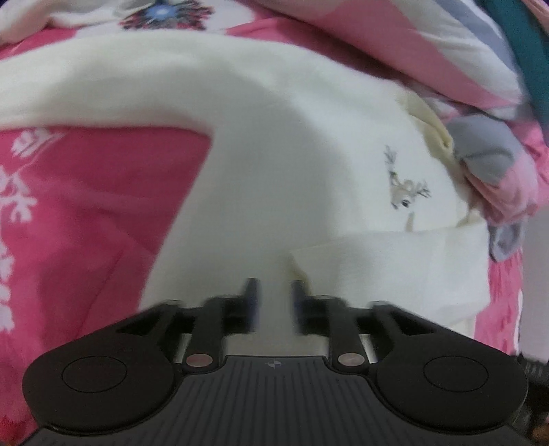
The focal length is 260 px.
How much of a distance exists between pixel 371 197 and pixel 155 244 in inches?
8.09

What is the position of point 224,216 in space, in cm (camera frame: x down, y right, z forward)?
(-0.7, -3.9, 18.9)

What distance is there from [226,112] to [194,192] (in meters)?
0.08

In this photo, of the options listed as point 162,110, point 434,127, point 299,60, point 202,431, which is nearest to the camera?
point 202,431

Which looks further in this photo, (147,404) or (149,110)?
(149,110)

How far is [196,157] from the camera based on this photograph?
0.657ft

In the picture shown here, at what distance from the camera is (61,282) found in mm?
127

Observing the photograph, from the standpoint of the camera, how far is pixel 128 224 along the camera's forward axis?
162mm

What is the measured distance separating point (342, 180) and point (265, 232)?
98mm

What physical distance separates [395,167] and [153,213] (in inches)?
10.46

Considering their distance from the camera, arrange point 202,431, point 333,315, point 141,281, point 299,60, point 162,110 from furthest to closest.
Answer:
1. point 299,60
2. point 162,110
3. point 141,281
4. point 333,315
5. point 202,431

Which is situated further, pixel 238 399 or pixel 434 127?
pixel 434 127

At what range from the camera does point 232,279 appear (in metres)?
0.17

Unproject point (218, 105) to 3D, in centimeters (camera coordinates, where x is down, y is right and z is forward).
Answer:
(-10.9, -5.2, 21.1)

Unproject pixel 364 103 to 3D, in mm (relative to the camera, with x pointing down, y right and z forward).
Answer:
(-153, 111, 283)

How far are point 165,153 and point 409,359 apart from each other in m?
0.21

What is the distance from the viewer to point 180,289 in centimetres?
15.8

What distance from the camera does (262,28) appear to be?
27.5cm

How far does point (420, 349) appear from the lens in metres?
0.06

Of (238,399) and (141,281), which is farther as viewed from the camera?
(141,281)

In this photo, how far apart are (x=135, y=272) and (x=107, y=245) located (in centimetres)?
2.8

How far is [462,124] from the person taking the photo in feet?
1.04

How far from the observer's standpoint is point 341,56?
33.6 cm
